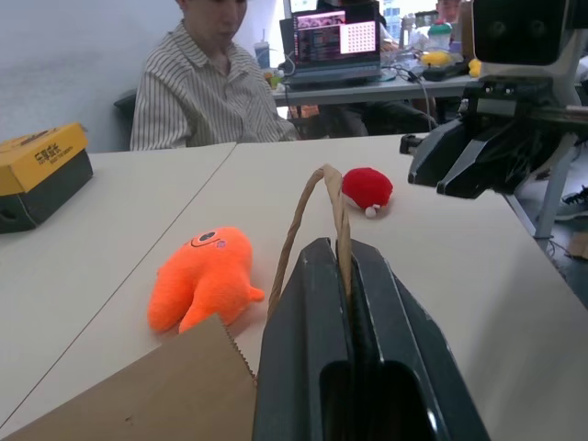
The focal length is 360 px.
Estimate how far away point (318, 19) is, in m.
1.296
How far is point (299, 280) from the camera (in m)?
0.072
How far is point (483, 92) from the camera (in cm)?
19.8
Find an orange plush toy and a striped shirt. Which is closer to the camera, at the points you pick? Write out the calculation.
Orange plush toy: pixel (203, 282), depth ≈ 30.0 cm
Striped shirt: pixel (190, 106), depth ≈ 89.0 cm
Depths: 30.0 < 89.0
Answer: orange plush toy
